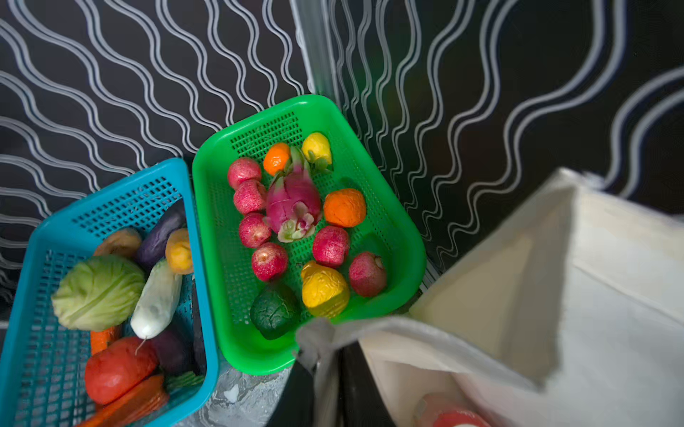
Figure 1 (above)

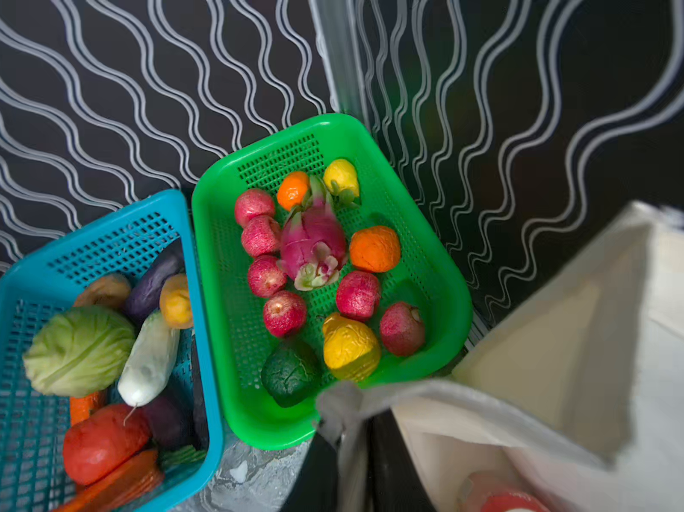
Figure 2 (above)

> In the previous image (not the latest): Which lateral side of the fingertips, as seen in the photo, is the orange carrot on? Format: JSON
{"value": "left"}
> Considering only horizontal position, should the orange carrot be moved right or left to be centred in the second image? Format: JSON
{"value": "right"}
